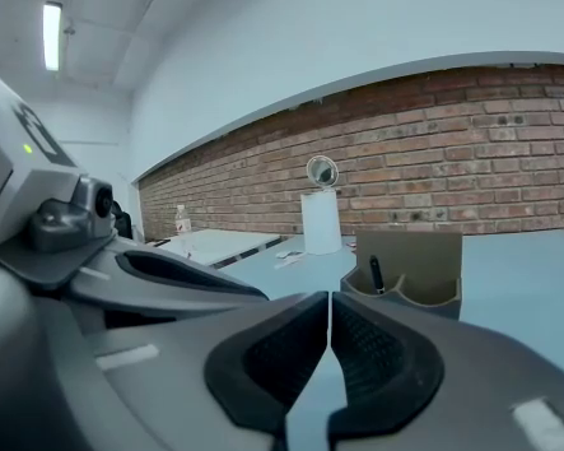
- pen in frame: yes
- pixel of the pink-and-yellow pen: not visible
- range to the surface at (311,92): 685 mm
